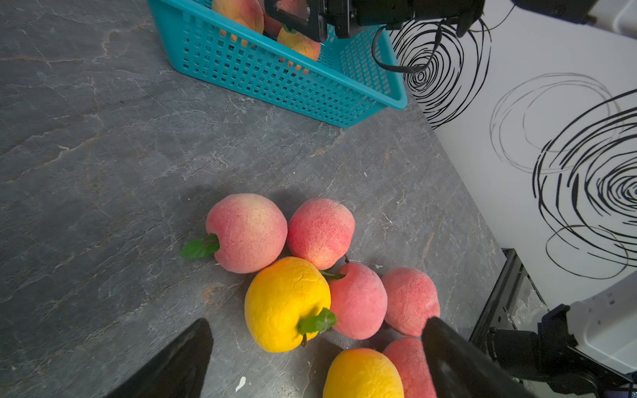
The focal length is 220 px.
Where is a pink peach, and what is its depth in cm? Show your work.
Pixel: (246, 220)
Endpoints: (236, 194), (260, 269)
Size in pixels = sqrt((260 - 236)^2 + (269 - 194)^2) = 79 px
Actual size: about 6.8 cm
Distance from the camera = focal length * actual size / size in pixels = 220 * 6.8 / 79 = 18.9 cm
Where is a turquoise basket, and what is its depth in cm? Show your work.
Pixel: (337, 89)
Endpoints: (163, 44), (403, 85)
Size in pixels = sqrt((403 - 163)^2 + (85 - 44)^2) = 243 px
Actual size: about 32.3 cm
Distance from the camera = focal length * actual size / size in pixels = 220 * 32.3 / 243 = 29.2 cm
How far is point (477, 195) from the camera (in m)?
0.63
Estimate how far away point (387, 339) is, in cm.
30.2
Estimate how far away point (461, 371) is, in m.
0.07
